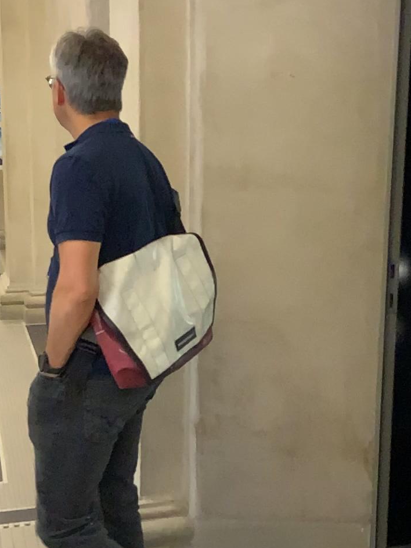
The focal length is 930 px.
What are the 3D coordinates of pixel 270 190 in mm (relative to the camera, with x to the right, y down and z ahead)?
(215, -273, 3019)

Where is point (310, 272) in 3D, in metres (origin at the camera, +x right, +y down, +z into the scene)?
(0.35, 0.00, 3.06)

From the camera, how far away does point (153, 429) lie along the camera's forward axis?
316 cm

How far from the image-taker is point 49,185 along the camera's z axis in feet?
7.56

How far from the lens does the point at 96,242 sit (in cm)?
223

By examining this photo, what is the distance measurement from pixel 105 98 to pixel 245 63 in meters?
0.74

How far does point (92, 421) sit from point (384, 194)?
4.15 ft

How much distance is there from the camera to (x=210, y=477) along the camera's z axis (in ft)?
10.5

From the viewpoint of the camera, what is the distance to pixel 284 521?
3.22 m

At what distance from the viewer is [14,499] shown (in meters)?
3.86

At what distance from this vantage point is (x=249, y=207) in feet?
9.96

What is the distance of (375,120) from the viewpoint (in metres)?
2.97

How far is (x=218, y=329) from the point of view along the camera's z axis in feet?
10.1

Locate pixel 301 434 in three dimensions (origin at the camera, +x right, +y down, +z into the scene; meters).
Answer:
(0.33, 0.55, 3.16)
